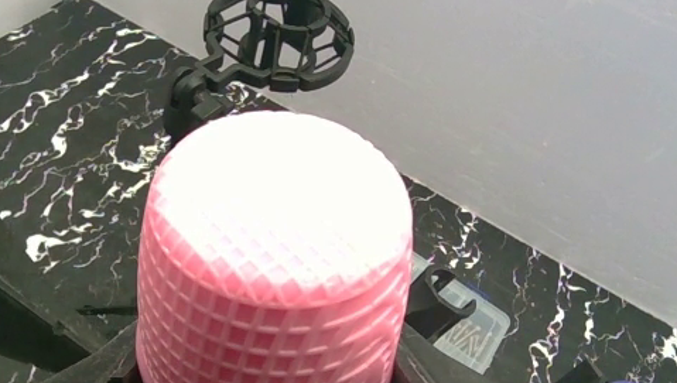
Pixel x=503, y=317 and pixel x=194, y=273: which of them is farther from the lens? Answer: Pixel x=503, y=317.
Pixel x=231, y=260 and pixel x=328, y=60: which of them is farther from the lens? Answer: Pixel x=328, y=60.
Pixel x=676, y=293 and pixel x=335, y=37: which of them is farther from the lens? Answer: Pixel x=676, y=293.
Please give distance of pixel x=231, y=260 from pixel x=503, y=317. (Unit: mm) Answer: 556 mm.
Where along the depth axis is pixel x=184, y=204, counting from the camera (mm)? Answer: 83 mm.
Distance of pixel x=676, y=293 relative to pixel x=328, y=60 (mm)? Answer: 508 mm.
